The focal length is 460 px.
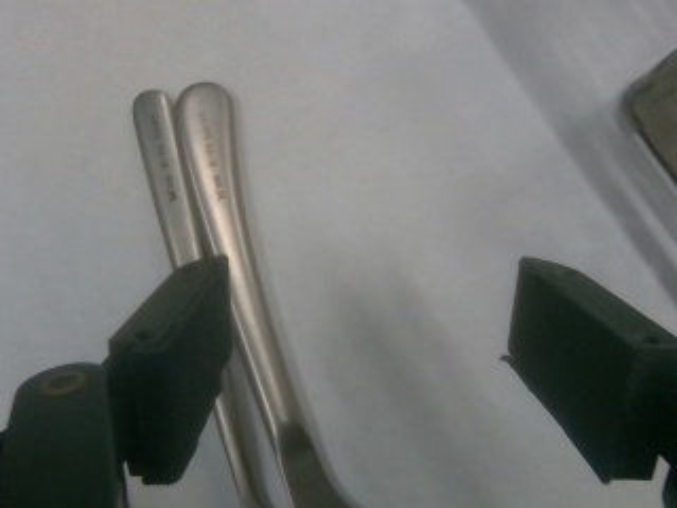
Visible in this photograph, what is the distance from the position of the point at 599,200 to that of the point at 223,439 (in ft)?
0.460

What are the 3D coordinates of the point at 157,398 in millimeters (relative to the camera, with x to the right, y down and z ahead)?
(-26, 21, 66)

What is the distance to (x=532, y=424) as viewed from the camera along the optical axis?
13.9 cm

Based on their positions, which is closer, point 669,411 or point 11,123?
point 669,411

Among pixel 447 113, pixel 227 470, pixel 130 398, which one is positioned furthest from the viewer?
pixel 447 113

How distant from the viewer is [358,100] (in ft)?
0.498

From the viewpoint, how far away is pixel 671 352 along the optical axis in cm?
6.5

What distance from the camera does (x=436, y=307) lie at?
0.469 feet

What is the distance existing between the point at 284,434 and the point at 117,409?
0.077 meters

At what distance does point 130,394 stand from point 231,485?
8.2 cm

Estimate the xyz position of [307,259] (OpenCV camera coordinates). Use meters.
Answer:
(-0.010, 0.002, 0.143)

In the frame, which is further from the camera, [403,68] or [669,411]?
[403,68]

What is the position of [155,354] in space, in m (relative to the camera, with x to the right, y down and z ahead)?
(-0.026, 0.014, 0.064)

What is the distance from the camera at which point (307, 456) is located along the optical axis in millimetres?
134

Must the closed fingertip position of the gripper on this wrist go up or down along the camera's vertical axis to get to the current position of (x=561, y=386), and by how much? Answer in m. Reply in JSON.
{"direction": "down", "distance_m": 0.017}

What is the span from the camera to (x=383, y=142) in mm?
150

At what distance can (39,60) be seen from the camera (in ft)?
0.485

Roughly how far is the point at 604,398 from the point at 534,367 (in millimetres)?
18

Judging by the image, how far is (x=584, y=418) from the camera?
7.6 centimetres

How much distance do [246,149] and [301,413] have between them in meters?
0.084

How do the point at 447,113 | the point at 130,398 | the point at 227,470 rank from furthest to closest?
the point at 447,113
the point at 227,470
the point at 130,398

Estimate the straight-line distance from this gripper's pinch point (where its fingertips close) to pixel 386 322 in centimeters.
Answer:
3.3

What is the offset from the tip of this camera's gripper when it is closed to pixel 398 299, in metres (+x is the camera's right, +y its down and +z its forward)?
(0.012, 0.007, 0.030)

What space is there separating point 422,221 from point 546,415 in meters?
0.070

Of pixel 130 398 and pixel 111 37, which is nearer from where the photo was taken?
pixel 130 398

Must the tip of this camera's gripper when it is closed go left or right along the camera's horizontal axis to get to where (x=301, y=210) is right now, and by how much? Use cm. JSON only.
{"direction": "left", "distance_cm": 1.8}

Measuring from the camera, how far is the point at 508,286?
0.145 meters
